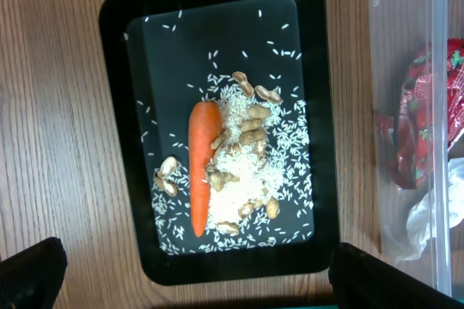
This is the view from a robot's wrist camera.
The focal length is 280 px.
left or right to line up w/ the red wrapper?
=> right
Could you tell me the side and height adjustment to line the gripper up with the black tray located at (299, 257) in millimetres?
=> 105 to the right, then 152 down
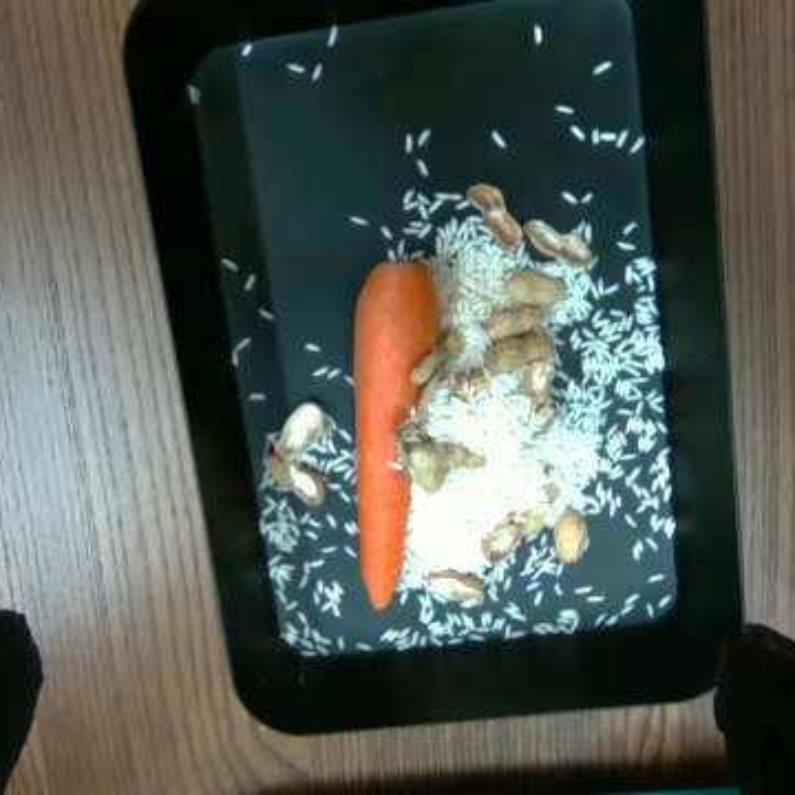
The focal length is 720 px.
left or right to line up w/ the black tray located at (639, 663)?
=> right
